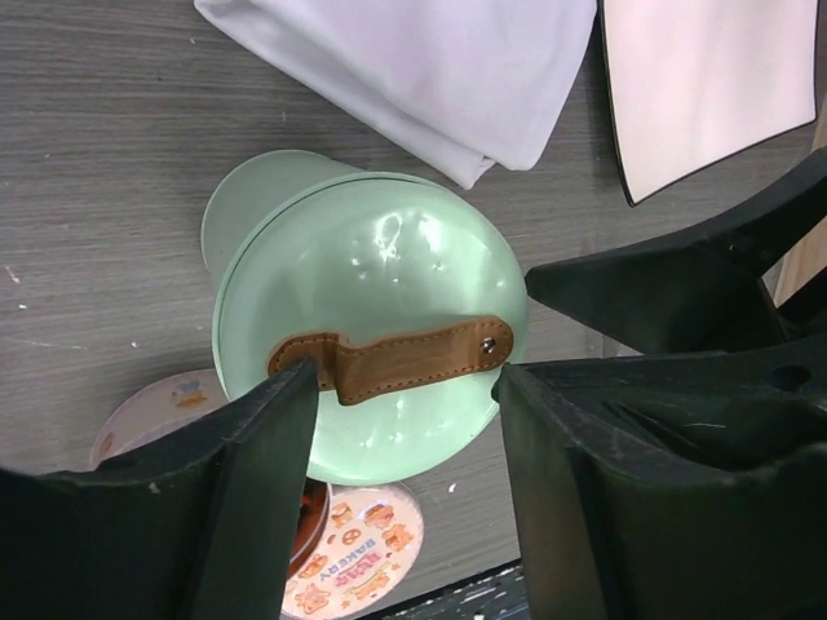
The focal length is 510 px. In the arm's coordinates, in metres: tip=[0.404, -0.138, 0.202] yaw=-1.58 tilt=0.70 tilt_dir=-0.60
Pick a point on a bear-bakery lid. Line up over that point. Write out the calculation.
Bear-bakery lid: at (171, 403)
Where the gripper would land: (399, 363)
Gap right in the image: about -0.071 m
Gap up in the image: about -0.073 m
Image right, in the arm's axes = (cos(yaw), sin(yaw)) = (cos(-1.58), sin(-1.58)) = (-0.009, -1.000)
Image up, in the arm's axes = (-sin(yaw), cos(yaw)) = (1.000, -0.009)
Move = gap right * image right + gap up * image up = -0.071 * (-0.009, -1.000) + (-0.073) * (1.000, -0.009) = (-0.072, 0.072) m
Target = tip + move = (0.404, -0.138) + (-0.072, 0.072) = (0.332, -0.066) m
Distance to move = sqrt((-0.072)^2 + 0.072^2) = 0.102 m
Lined up before the move (within 0.02 m)? 0.102 >= 0.02, so no
